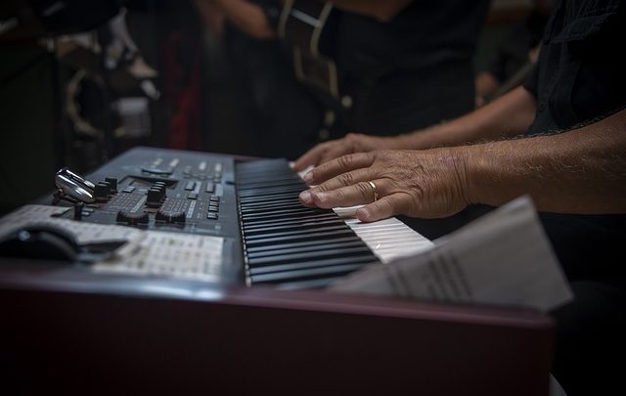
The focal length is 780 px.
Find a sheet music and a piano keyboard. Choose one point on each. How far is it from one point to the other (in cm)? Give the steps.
Sheet music: pixel (477, 265), depth ≈ 58.1 cm
Piano keyboard: pixel (306, 232), depth ≈ 77.8 cm
Gap in the image plane ≈ 12.9 cm
Depth gap = 77.8 − 58.1 = 19.7 cm
Straight-line distance = √(gap in the image plane² + depth gap²) = √(12.9² + 19.7²) = 23.5 cm
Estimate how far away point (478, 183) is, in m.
0.81
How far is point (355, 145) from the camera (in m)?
1.17
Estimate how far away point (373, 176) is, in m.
0.86
